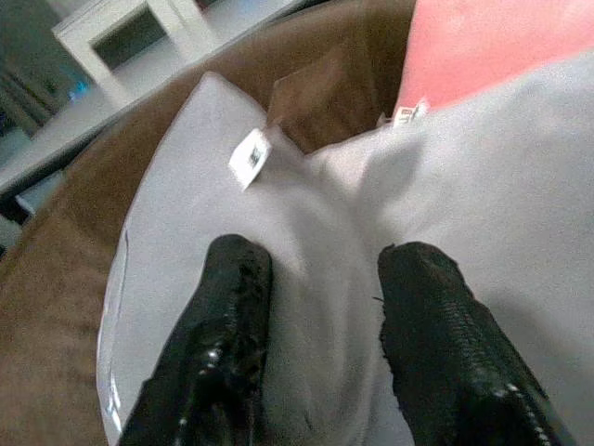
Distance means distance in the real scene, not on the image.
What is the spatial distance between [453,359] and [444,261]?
0.082 ft

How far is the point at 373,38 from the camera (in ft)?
1.459

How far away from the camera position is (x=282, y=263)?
0.096 metres

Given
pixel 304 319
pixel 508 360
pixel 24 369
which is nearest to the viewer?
pixel 508 360

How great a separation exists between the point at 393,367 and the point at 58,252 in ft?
1.726

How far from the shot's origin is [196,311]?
67 mm

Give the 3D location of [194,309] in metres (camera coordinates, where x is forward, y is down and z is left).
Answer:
(0.068, 0.016, 0.018)

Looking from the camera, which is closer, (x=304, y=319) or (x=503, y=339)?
(x=503, y=339)

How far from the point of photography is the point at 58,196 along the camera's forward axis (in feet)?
1.676

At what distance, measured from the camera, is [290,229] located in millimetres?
109

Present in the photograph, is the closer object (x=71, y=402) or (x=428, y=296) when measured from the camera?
(x=428, y=296)

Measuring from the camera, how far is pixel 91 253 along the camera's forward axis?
19.50 inches

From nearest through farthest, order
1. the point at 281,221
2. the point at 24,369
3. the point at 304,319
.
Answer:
the point at 304,319 → the point at 281,221 → the point at 24,369

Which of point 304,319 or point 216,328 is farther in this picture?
point 304,319

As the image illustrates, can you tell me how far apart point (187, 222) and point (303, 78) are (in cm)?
38.9

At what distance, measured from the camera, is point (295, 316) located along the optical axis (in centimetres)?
8.5

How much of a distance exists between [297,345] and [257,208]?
5.2 cm

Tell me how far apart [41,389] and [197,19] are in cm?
91.9

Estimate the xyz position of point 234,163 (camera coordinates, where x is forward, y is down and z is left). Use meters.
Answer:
(0.155, -0.023, 0.026)

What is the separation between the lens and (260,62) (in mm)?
495

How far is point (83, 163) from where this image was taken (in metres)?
0.524

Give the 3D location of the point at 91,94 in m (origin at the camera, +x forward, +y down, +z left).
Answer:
(1.005, -0.333, 0.548)

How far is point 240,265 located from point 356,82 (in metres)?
0.434
